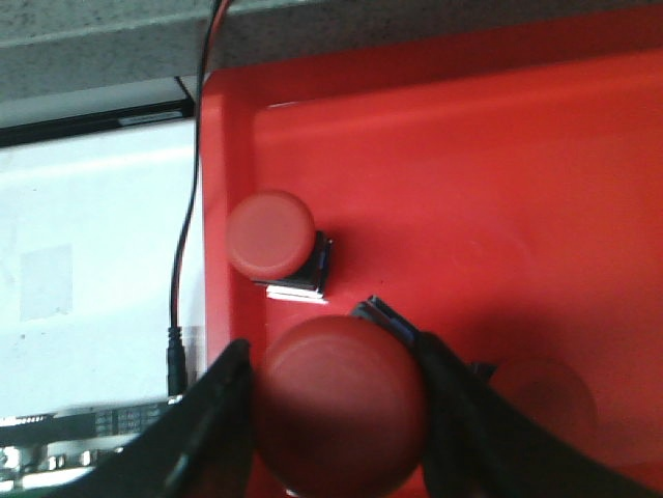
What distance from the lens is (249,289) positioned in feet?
0.87

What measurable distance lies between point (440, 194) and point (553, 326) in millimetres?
90

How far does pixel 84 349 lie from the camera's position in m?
0.28

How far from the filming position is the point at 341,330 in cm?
10.0

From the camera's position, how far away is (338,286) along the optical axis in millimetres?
278

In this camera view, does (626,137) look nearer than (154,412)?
No

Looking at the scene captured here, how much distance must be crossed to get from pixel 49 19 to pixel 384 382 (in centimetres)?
22.4

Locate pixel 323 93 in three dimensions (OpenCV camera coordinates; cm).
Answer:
(-0.2, -8.4, 30.1)

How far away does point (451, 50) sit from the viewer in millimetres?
277

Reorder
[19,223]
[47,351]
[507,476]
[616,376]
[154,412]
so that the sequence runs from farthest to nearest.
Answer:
[19,223]
[47,351]
[616,376]
[154,412]
[507,476]

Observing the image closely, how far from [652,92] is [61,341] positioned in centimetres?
35.8

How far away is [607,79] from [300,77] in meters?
0.17

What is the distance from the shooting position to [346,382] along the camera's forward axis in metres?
0.10

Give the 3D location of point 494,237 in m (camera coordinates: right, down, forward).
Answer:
(0.090, 0.000, 0.278)

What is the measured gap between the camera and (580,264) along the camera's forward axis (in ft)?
0.89

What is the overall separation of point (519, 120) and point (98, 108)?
249 mm

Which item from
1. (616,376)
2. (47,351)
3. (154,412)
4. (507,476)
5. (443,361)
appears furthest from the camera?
(47,351)

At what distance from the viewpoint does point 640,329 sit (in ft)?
0.85

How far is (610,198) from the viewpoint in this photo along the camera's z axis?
0.28 m

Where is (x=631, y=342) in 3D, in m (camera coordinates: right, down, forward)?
(0.151, 0.052, 0.256)

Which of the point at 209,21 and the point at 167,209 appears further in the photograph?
the point at 167,209

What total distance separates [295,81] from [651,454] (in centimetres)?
25.8
